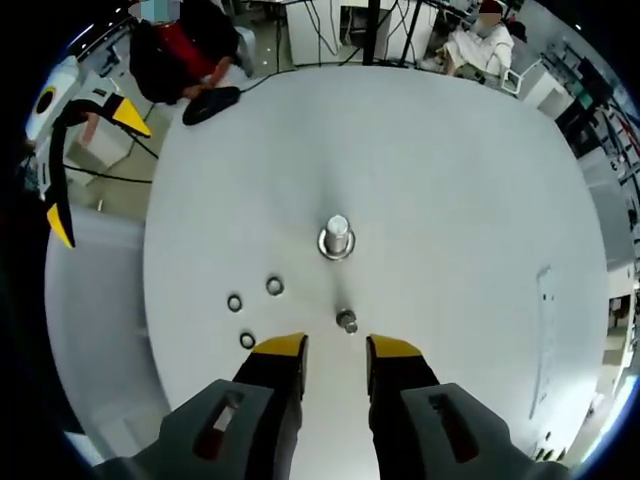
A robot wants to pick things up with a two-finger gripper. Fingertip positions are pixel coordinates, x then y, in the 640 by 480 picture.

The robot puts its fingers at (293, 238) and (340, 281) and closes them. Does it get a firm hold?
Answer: No

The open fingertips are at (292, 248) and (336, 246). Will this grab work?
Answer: No

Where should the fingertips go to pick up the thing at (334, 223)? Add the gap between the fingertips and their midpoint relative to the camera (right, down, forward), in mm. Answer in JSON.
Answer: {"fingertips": [[314, 238], [358, 238]], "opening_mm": 38, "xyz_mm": [7, -5, 181]}

